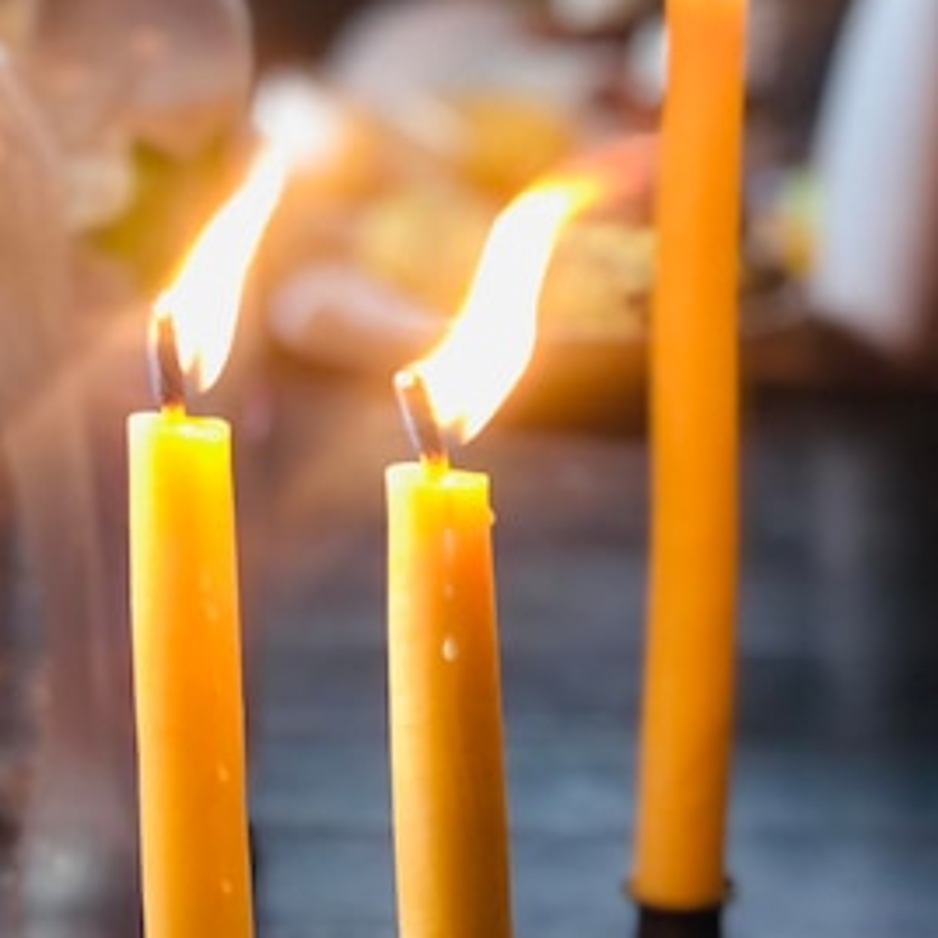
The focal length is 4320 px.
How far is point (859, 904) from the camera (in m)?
0.961
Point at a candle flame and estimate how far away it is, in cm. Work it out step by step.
Location: (236, 239)
Edges: (162, 400), (306, 82)
Apparent size = √((306 - 162)² + (400 - 82)²) = 349 px
Physical size ≈ 4.8 cm
Distance from the camera = focal length · physical size / apparent size = 4320 · 4.8 / 349 = 59.4 cm
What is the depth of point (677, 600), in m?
0.763
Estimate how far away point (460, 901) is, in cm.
58.1
